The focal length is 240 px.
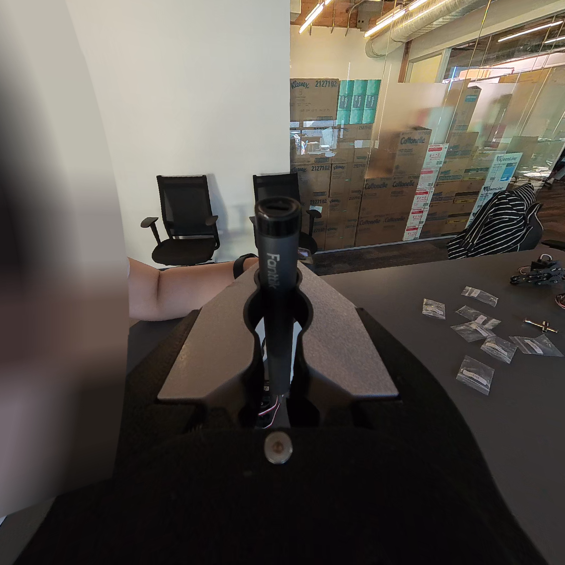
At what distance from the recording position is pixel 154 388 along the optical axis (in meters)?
0.07

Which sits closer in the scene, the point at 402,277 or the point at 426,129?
the point at 402,277

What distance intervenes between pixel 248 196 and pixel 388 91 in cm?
163.5

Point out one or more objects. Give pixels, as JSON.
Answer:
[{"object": "frosted glass wall", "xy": [428, 128]}]

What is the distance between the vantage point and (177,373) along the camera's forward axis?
0.229 feet

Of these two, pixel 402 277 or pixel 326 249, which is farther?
pixel 326 249

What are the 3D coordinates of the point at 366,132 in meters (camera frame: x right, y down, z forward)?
(0.846, -1.505, 2.380)

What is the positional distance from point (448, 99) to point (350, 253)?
5.858 feet

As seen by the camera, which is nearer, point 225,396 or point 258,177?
point 225,396

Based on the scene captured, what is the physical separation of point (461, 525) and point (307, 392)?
0.04 meters

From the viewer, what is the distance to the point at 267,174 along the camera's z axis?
90.63 inches

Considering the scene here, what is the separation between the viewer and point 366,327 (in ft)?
0.28

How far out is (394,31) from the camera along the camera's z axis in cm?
383.2

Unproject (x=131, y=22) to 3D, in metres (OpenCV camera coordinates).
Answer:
(-1.023, -1.766, 1.610)

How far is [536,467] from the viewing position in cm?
27.1

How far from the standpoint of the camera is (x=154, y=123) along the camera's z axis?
1.93m

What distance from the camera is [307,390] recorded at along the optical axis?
0.07 metres
